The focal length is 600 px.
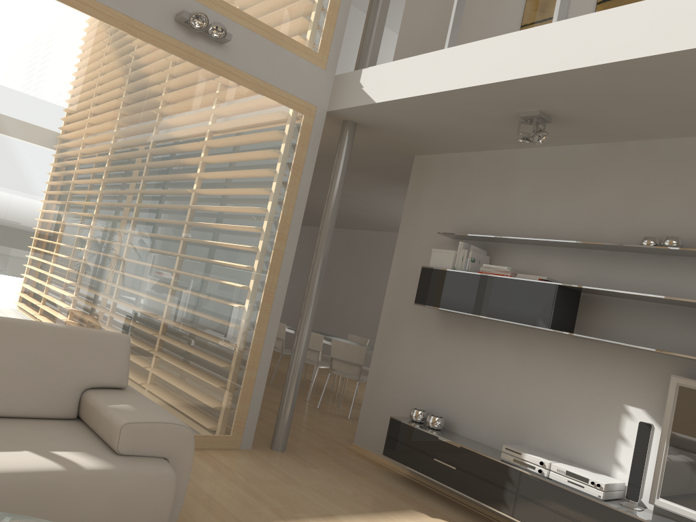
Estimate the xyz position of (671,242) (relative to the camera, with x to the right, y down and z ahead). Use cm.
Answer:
(189, -11, 352)

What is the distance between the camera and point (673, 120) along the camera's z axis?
11.6 ft

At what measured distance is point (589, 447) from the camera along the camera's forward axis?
12.5 ft

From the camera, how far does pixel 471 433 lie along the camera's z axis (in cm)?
446

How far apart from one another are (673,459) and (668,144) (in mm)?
1918

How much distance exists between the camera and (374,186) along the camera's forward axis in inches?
288

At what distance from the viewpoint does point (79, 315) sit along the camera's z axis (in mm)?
3728

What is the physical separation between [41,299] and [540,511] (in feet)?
10.7

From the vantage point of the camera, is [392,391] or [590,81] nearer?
[590,81]

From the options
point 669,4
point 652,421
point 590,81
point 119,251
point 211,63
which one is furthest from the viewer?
point 211,63

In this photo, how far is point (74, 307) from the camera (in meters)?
3.70

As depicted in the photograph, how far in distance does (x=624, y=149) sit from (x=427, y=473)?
103 inches

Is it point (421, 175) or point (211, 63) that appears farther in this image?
point (421, 175)

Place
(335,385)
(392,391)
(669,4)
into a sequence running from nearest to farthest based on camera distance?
(669,4), (392,391), (335,385)

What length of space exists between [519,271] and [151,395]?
2.69 meters

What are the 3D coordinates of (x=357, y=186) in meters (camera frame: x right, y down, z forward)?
(0.12, -0.93, 7.56)

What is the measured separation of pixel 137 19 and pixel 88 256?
5.00ft

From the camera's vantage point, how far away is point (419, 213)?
17.5ft

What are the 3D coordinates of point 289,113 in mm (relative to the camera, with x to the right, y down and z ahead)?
(-446, -1123, 4577)

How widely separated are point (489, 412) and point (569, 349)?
2.53ft

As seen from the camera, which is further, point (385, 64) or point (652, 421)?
point (385, 64)

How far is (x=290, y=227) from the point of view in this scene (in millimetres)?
4671

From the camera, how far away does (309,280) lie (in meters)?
4.82
